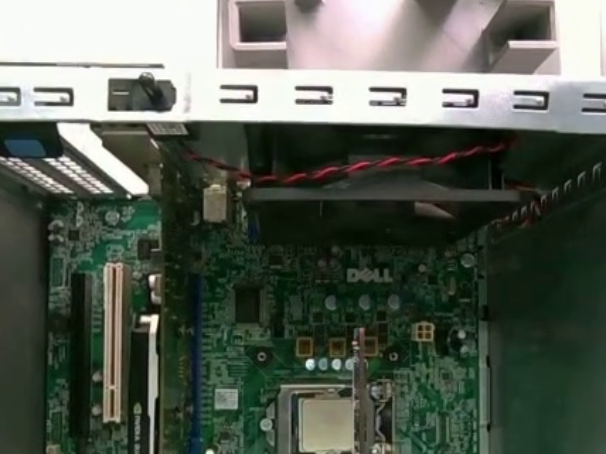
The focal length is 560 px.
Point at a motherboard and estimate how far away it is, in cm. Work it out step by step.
Pixel: (201, 417)
Endpoints: (48, 413), (477, 413)
Apparent span = 477 - 48 = 429 px
Real span ~ 24.2 cm
Distance from the camera = focal length * real span / apparent span = 560 * 24.2 / 429 = 31.6 cm
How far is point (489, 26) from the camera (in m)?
0.326
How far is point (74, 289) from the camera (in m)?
0.308
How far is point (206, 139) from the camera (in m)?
0.182
